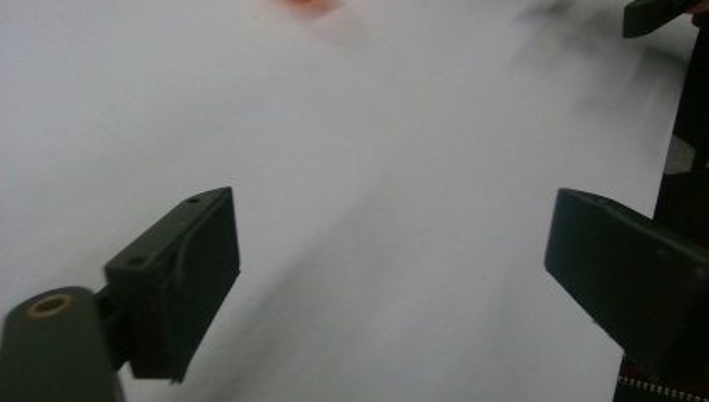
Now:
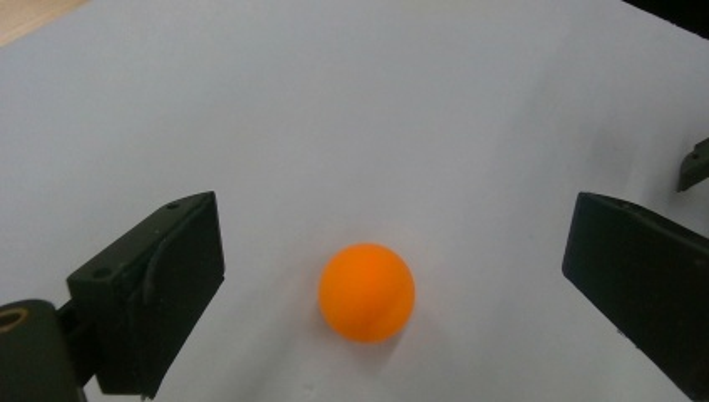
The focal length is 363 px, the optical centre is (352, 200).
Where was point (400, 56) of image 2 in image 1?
out of view
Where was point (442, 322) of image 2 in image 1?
[362, 15]
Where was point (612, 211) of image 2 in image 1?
on the gripper
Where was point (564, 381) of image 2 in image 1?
[445, 62]
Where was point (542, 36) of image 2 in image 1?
out of view
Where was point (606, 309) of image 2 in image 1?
on the gripper
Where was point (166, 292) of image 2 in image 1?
on the gripper
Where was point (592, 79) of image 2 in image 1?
out of view
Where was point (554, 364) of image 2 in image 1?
[440, 54]
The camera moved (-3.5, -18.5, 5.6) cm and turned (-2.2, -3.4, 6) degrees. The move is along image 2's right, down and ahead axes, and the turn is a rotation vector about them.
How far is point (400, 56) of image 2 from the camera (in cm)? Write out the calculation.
Same point in image 1: out of view, so can't triangulate
Estimated depth: about 24.7 cm
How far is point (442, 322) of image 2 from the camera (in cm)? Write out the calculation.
Same point in image 1: (362, 15)
Lens distortion: small
Corrected for the turn = (362, 15) rotated by (2.2, 3.4, -6) degrees = (363, -4)
Disparity in y = -4 - 322 = -326 px
Pixels from centre = -4 - 200 = -204 px
Depth = (focal length * move down - pixels from centre * move ahead) / disparity = (363 * (-18.5) - (-204) * 5.6) / (-326) = (-6715.5 - (-1142.4)) / (-326) = -5573.1 / (-326) = 17.1 cm
